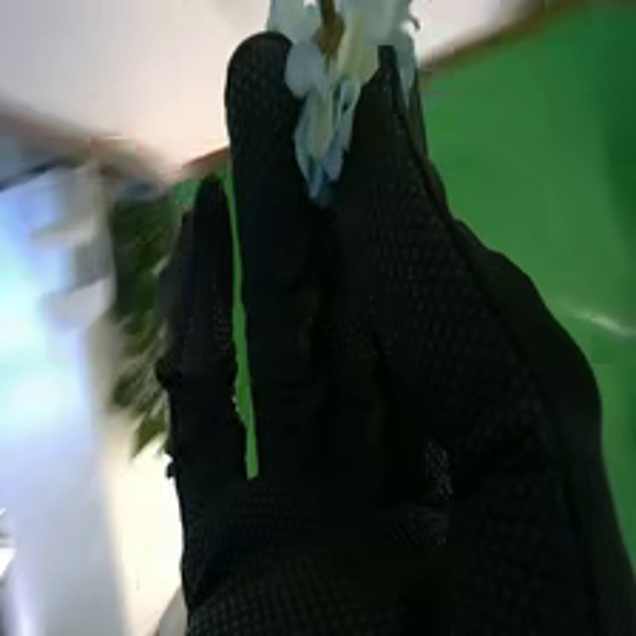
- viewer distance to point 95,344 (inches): 97.3
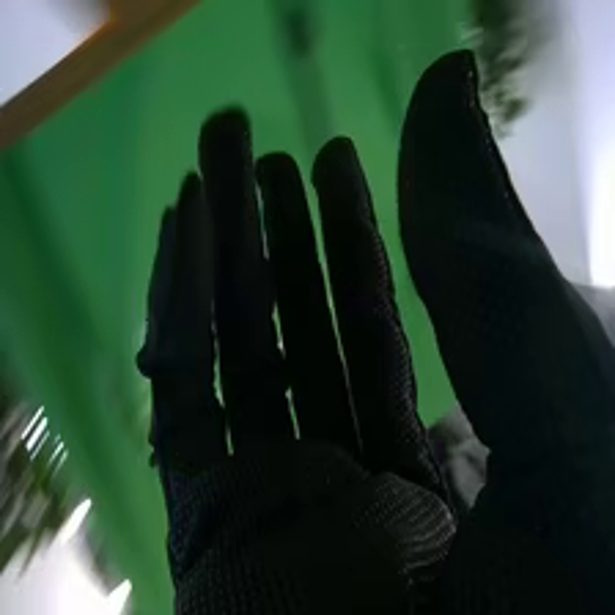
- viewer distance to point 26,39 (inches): 9.6
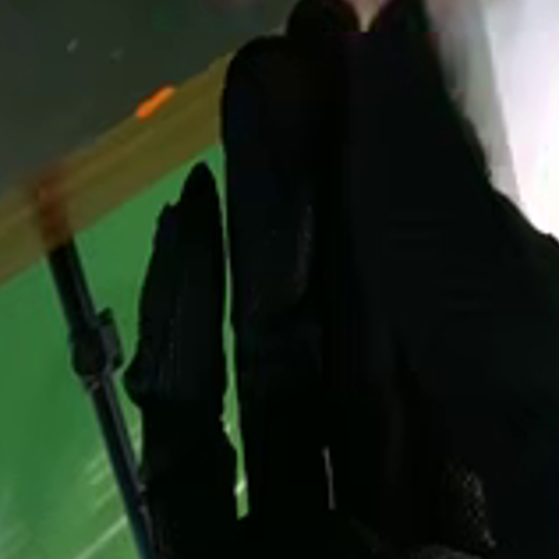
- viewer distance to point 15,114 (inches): 6.8
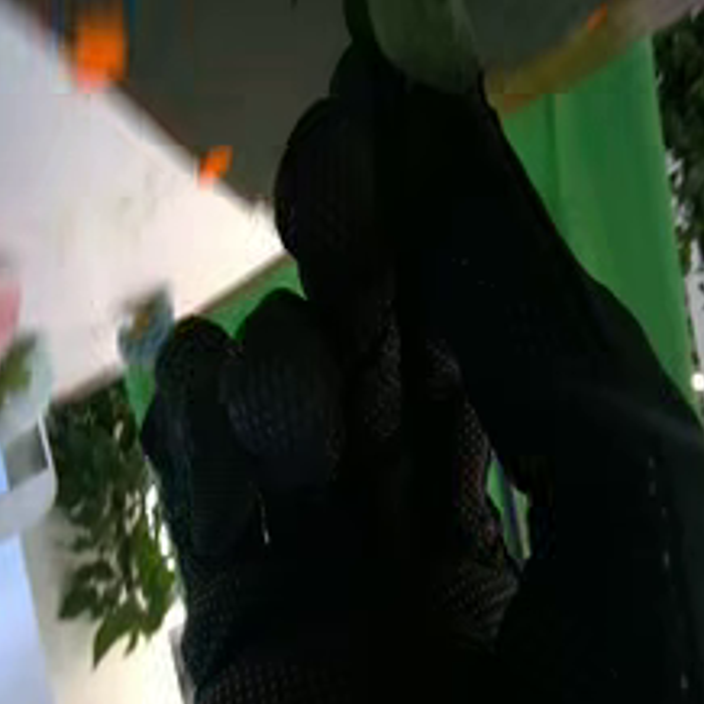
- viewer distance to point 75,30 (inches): 4.2
